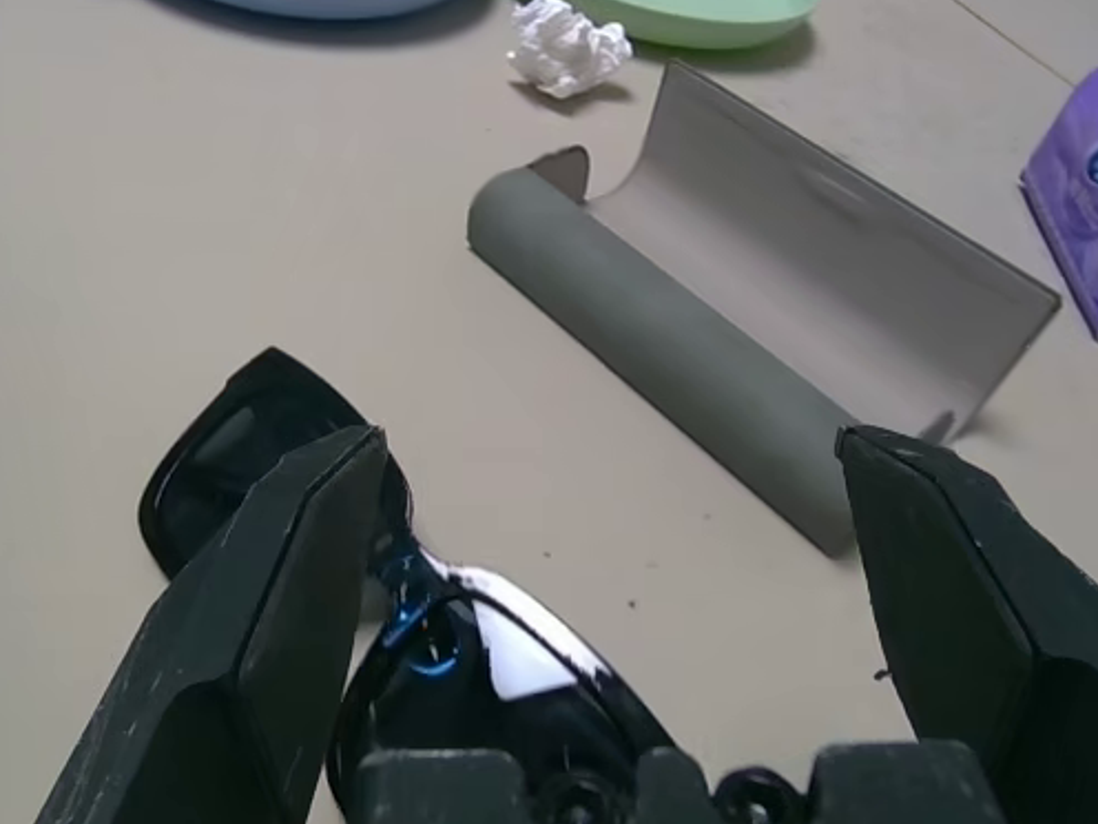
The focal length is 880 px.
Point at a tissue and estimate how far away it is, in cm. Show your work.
Position in the image: (565, 56)
Edge pixels: (513, 29), (613, 72)
Apparent size = √((613 - 513)² + (72 - 29)²) = 109 px
Physical size ≈ 4.7 cm
Distance = focal length × physical size / apparent size = 880 × 4.7 / 109 = 37.9 cm
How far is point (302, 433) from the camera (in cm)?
20.5
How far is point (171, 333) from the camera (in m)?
0.23
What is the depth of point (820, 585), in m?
0.22
